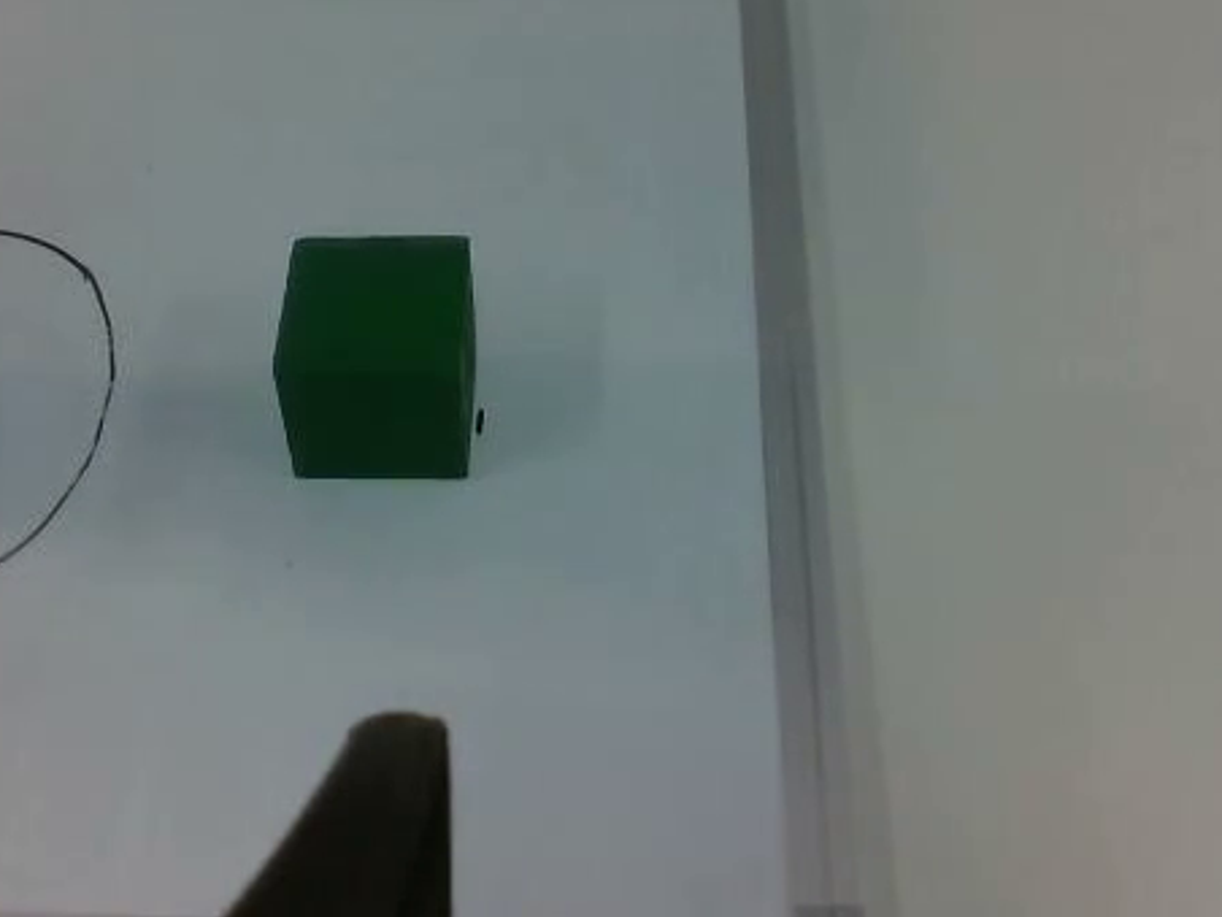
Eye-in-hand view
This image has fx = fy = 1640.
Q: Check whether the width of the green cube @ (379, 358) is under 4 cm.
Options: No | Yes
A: No
